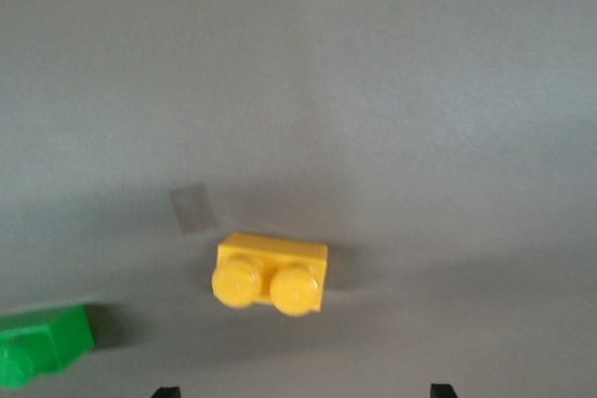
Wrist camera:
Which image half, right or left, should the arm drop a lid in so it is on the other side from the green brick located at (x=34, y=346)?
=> right
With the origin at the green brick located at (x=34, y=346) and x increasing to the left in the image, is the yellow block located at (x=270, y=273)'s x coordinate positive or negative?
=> negative
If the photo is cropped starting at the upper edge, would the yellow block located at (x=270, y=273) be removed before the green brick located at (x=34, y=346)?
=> yes
